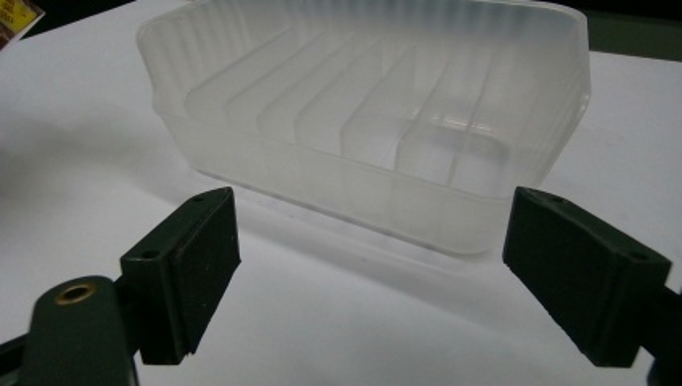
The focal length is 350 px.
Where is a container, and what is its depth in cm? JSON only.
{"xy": [377, 108], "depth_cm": 22.1}
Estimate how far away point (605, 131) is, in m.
0.271
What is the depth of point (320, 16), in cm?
26.9
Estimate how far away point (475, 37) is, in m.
0.233
